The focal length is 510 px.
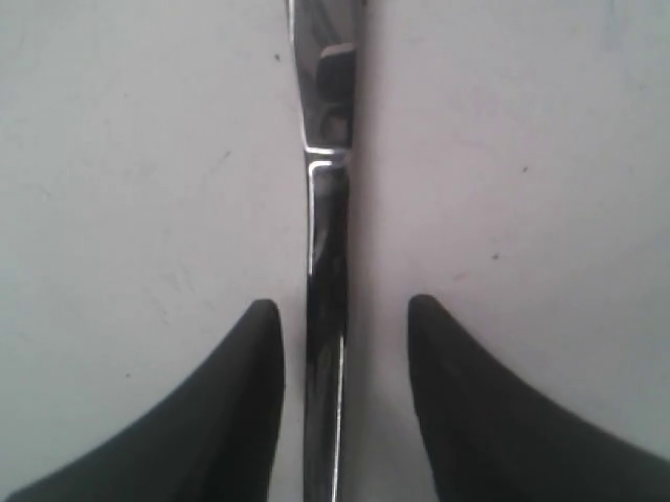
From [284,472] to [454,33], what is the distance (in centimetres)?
11.6

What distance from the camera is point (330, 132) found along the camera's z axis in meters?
0.118

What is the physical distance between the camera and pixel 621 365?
123 mm

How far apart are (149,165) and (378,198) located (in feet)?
0.186

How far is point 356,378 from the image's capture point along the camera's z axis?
129 mm

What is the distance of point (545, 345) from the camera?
0.124 m

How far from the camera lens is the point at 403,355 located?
105 millimetres

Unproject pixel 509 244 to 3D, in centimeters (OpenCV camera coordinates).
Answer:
(4.1, 0.4, 12.1)

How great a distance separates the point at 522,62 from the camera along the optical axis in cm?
11.3

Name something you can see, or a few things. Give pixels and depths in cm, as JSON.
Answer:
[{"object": "knife", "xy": [327, 209], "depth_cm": 12.0}]

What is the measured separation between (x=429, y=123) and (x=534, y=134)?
23 mm

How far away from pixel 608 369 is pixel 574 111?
0.061m

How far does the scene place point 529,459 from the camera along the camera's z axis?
0.231ft

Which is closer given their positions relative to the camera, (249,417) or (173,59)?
(249,417)

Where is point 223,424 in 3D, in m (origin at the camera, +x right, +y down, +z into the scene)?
(-0.016, 0.029, 0.077)

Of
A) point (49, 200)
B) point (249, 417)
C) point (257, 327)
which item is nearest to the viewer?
point (249, 417)

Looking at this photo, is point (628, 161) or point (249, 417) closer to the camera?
point (249, 417)

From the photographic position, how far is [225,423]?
7.7cm
